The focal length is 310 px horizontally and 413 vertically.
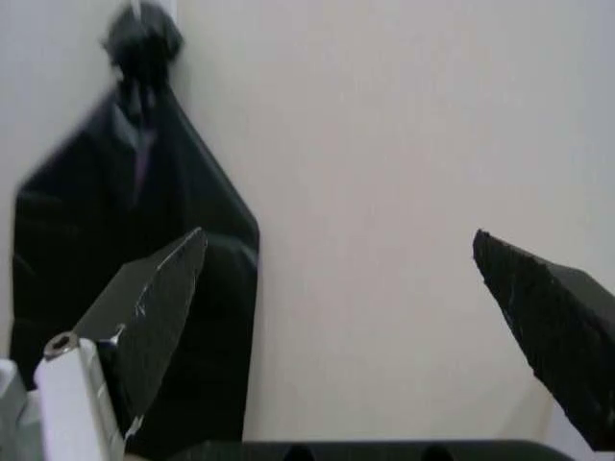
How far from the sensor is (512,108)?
34.2 centimetres

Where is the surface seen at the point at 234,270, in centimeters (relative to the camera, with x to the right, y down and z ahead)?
(-8.0, 3.2, 36.7)

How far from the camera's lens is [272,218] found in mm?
375

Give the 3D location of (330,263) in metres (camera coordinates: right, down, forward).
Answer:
(0.032, 0.027, 0.376)

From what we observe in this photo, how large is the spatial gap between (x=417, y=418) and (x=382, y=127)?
0.894 ft

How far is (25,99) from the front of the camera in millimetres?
380

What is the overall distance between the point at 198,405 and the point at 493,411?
1.195 ft

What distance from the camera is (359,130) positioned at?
35.6cm

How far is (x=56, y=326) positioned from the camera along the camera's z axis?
39.1 centimetres

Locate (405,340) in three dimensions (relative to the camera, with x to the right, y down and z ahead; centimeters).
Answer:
(12.5, 9.8, 38.0)

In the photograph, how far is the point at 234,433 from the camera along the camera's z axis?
380mm

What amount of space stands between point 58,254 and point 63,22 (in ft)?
0.682

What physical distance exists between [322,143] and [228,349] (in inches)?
8.40

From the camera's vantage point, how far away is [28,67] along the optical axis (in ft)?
1.232

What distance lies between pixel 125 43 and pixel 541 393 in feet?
1.814

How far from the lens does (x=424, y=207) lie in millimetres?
361

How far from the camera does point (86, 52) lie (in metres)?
0.368

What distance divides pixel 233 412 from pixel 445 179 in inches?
12.81
